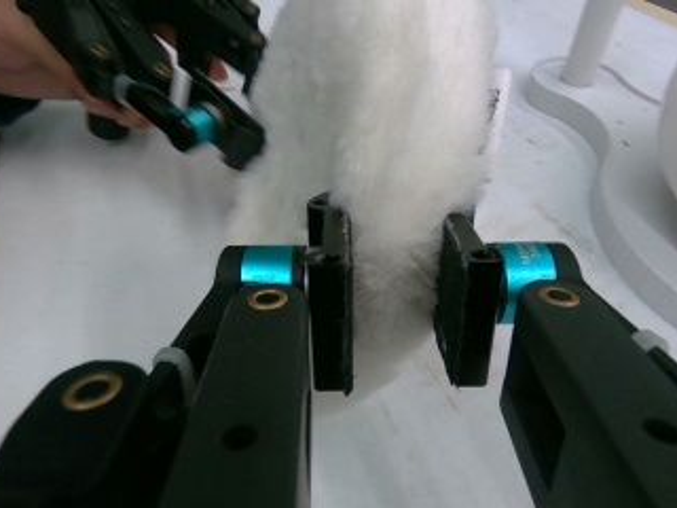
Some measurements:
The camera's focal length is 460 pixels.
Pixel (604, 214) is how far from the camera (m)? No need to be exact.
0.21

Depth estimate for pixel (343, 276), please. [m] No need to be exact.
0.08

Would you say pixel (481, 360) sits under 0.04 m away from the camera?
No.

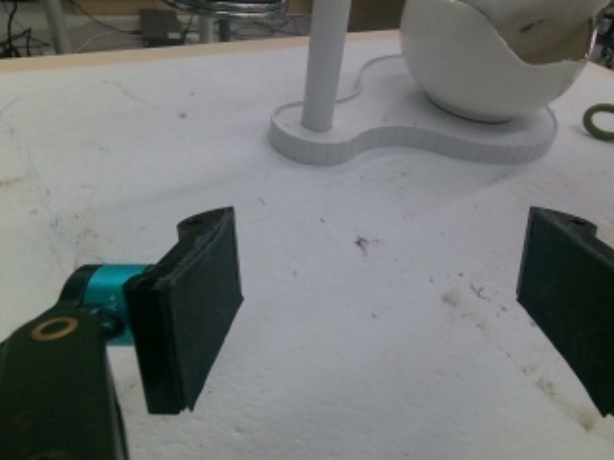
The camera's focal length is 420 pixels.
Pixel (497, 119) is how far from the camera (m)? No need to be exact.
0.30

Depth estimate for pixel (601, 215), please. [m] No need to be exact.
0.26

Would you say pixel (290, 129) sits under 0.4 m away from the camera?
Yes.

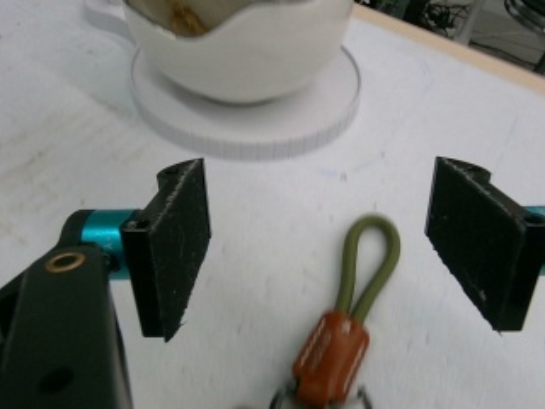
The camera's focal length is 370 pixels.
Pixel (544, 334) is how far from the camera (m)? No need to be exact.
0.17

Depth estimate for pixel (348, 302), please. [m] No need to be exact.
0.17

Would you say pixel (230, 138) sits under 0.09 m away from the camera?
No.

